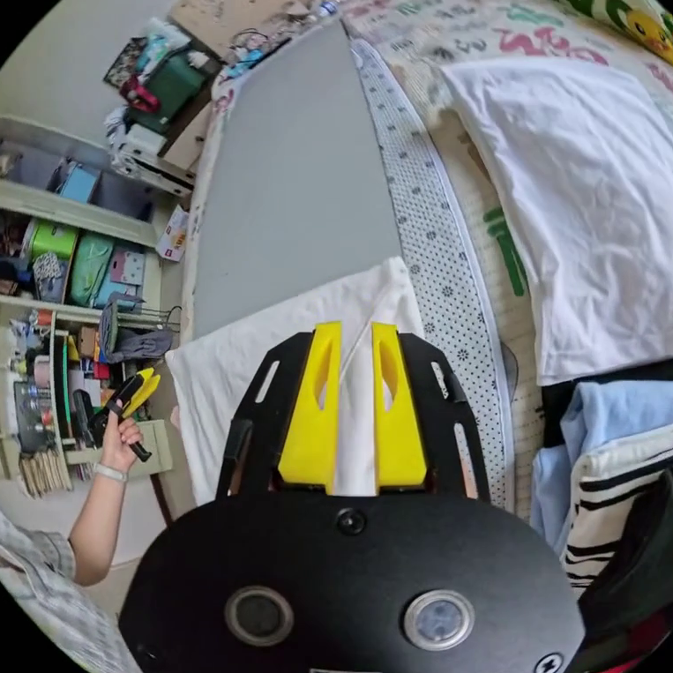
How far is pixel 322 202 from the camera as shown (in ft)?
0.932

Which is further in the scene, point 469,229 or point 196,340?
point 196,340

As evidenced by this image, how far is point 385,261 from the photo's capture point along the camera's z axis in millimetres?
228

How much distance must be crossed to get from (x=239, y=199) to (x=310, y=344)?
41.3 cm

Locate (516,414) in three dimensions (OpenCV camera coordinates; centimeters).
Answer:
(14.6, 6.5, 16.5)

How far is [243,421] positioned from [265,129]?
560 millimetres

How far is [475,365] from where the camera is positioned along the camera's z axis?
18.5cm

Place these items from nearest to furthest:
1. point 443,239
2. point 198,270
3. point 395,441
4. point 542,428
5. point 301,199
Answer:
point 395,441 < point 542,428 < point 443,239 < point 301,199 < point 198,270

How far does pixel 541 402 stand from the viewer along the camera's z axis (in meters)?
0.155

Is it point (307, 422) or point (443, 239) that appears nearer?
point (307, 422)

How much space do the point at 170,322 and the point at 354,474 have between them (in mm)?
1670

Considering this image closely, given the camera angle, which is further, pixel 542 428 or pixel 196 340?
pixel 196 340

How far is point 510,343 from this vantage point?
0.573 ft

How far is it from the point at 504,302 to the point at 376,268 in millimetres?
123

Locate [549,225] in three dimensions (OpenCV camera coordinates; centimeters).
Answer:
(16.6, -8.7, 13.9)

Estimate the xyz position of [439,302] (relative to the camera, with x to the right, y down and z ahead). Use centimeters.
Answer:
(9.0, -2.9, 20.5)

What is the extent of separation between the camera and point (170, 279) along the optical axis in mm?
1510

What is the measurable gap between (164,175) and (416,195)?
1.635 meters

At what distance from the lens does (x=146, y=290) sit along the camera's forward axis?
1.515 metres

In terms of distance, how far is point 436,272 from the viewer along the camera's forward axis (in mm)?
209

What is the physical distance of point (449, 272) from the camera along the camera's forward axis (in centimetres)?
20.1

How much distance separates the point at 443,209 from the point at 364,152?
5.38 inches

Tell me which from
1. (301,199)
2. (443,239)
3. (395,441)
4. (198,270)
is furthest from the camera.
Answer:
(198,270)
